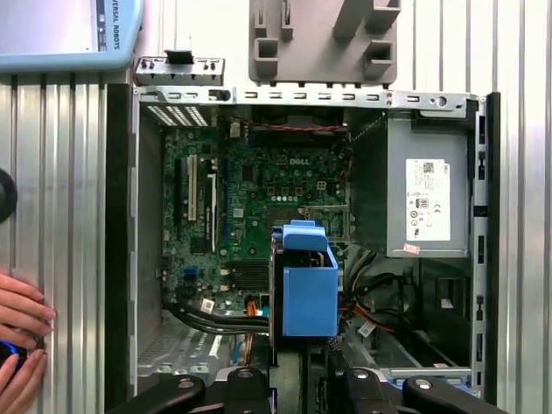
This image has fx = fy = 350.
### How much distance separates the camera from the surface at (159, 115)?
0.404 m

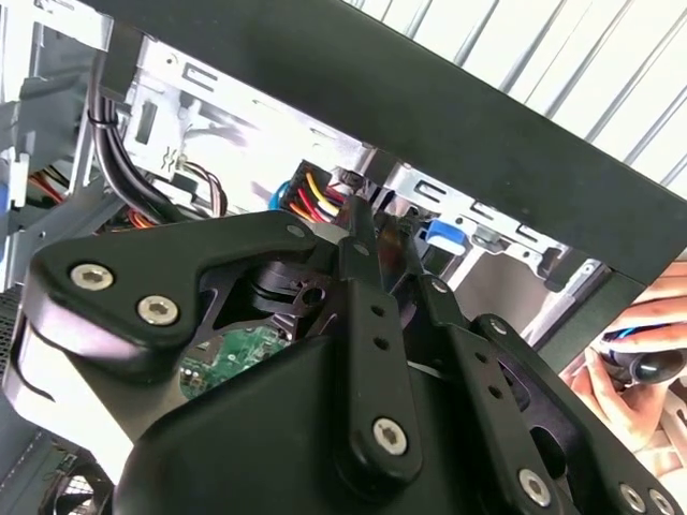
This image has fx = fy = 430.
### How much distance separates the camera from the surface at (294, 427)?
0.065 m

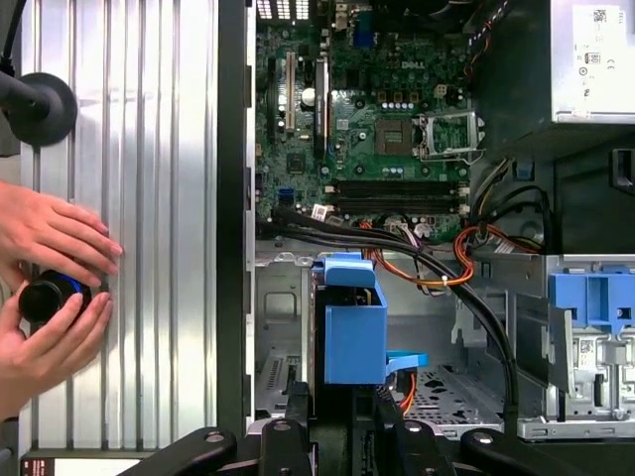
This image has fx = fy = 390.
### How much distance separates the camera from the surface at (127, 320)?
0.452 m

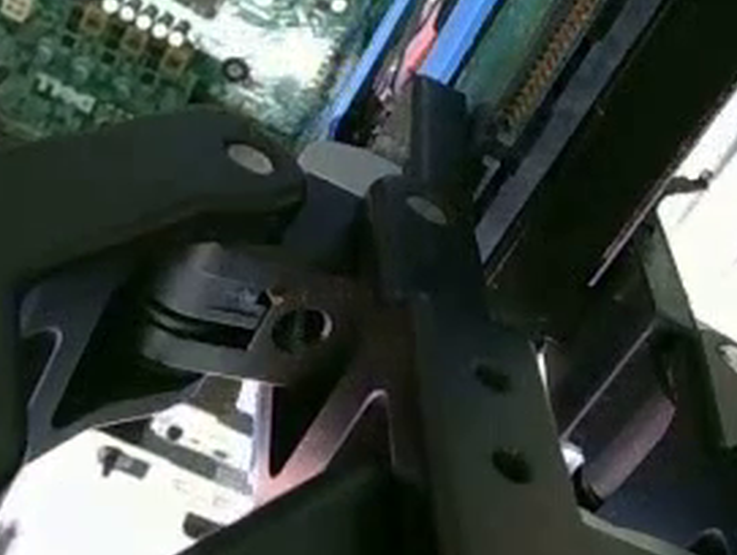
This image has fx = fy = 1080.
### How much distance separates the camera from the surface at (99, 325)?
0.100 m

